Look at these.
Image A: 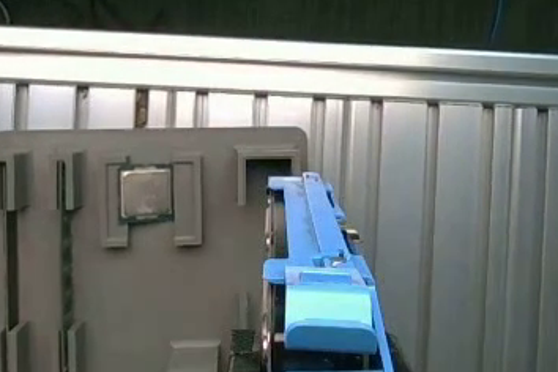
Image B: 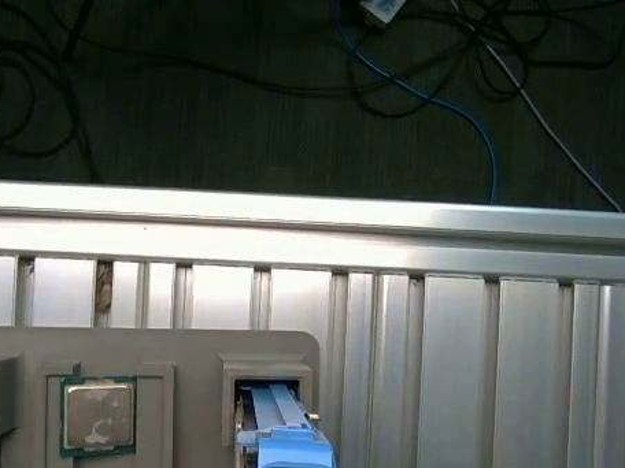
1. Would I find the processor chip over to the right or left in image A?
Left.
